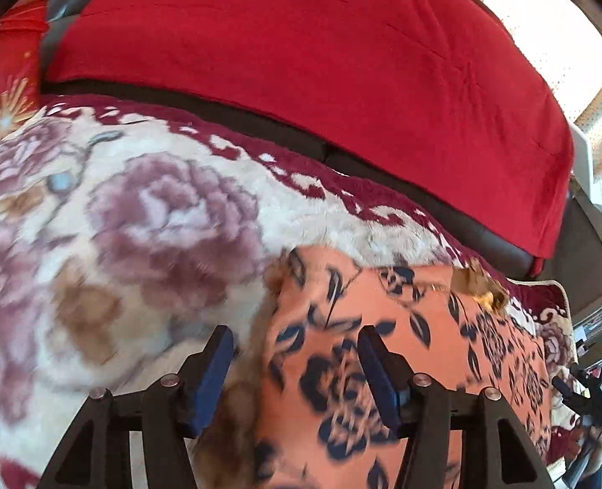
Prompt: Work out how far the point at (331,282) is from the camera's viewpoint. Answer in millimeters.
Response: 171 mm

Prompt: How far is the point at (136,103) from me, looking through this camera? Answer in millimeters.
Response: 243 mm

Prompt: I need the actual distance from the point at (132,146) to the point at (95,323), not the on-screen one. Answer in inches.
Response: 6.3 in

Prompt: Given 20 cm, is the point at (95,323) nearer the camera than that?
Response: yes

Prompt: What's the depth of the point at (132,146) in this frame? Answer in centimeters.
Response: 18.2 cm

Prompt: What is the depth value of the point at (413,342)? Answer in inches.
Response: 6.7 in

